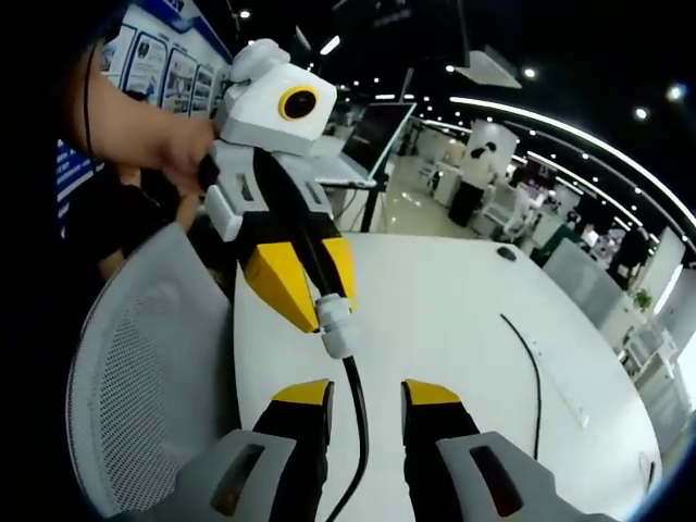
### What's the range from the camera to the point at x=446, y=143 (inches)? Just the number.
182.1

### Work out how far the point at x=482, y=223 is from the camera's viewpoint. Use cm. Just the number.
305.0

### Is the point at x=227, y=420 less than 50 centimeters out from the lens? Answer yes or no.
yes

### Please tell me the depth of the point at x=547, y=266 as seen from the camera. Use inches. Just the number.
33.3

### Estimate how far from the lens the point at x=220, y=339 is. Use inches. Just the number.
11.1

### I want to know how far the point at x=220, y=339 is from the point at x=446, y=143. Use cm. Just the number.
585.2

